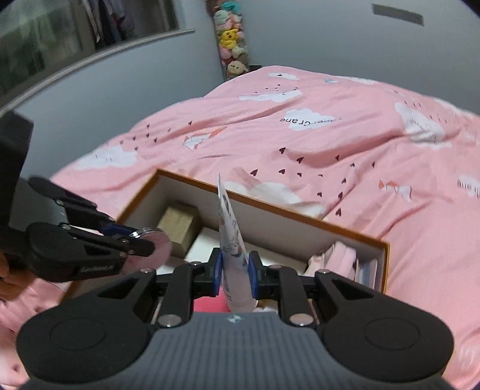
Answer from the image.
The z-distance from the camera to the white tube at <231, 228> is 0.131 m.
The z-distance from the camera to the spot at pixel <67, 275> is 0.106 m.
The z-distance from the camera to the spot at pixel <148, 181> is 0.273 m.
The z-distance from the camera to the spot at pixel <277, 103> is 0.641 m.
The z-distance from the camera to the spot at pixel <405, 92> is 0.685 m.
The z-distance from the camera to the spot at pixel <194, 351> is 0.043 m.
